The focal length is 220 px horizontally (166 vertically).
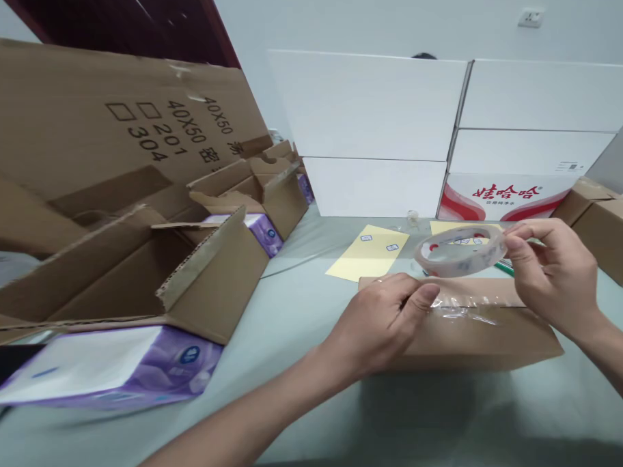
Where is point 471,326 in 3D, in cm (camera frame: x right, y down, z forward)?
(15.4, 12.8, 17.9)

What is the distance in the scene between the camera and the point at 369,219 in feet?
2.093

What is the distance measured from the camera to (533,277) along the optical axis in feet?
0.384

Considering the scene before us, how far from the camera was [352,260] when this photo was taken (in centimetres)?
49.3

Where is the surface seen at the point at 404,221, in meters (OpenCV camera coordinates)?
(0.251, -0.045, 0.575)

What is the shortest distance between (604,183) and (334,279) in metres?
0.786

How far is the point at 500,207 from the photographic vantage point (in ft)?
1.497

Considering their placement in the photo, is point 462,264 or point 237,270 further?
point 237,270

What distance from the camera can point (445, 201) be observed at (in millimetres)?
508

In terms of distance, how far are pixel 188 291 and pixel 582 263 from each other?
0.401m

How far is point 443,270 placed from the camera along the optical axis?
0.161m

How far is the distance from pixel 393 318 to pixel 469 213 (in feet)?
1.755

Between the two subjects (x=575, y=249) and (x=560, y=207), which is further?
(x=560, y=207)

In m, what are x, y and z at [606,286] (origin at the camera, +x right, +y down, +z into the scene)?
(0.568, 0.148, 0.249)

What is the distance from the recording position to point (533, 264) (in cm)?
12.1

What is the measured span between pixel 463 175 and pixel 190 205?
23.46 inches

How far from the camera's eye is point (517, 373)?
0.708ft

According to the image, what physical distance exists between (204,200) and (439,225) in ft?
1.743

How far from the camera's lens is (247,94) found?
70.2 cm

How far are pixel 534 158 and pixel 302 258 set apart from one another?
61.4 cm

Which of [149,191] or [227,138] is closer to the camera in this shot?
[149,191]
